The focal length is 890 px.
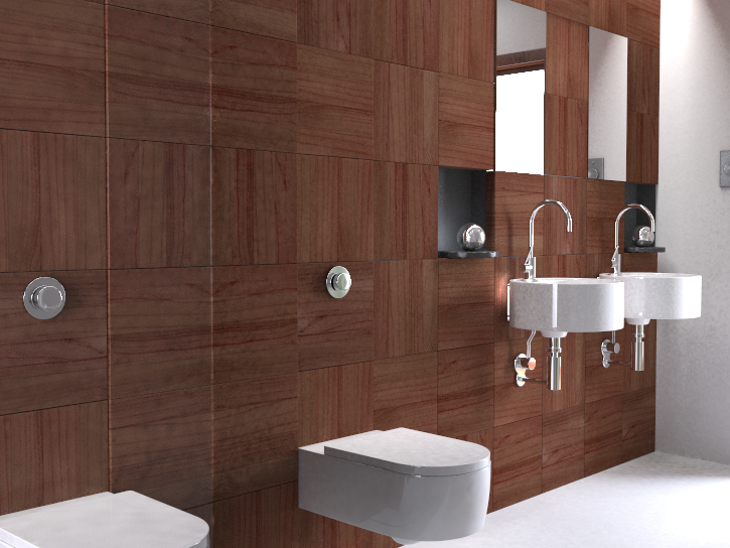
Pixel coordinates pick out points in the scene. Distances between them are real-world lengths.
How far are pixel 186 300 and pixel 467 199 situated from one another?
912mm

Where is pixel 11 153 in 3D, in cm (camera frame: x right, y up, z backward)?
(-79, 27, -203)

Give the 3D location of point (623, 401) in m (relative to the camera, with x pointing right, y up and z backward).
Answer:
(0.45, -0.22, -1.53)

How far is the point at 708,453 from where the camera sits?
143 centimetres

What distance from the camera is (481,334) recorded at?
1.75m

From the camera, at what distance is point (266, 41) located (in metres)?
2.21

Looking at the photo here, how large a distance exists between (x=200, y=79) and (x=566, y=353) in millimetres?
1272

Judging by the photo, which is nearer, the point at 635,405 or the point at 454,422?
the point at 635,405

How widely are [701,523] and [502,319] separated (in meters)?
0.51

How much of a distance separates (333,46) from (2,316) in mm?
955

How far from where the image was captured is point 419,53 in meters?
1.85

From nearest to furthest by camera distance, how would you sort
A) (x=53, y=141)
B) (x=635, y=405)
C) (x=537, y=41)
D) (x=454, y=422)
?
(x=635, y=405), (x=537, y=41), (x=454, y=422), (x=53, y=141)

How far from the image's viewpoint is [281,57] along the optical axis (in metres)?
2.17

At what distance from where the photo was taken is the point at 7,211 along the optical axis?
6.67 feet

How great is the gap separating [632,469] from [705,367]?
9.1 inches

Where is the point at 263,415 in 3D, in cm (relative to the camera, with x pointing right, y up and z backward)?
(-25, -36, -227)

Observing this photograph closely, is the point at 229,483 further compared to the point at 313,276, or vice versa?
the point at 229,483

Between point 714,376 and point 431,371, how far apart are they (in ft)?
2.01

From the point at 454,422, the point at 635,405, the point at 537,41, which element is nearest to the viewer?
the point at 635,405

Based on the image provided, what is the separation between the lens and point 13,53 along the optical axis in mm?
2027

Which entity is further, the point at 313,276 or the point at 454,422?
the point at 313,276

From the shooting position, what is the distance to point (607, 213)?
1.54m

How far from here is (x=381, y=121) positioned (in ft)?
6.35
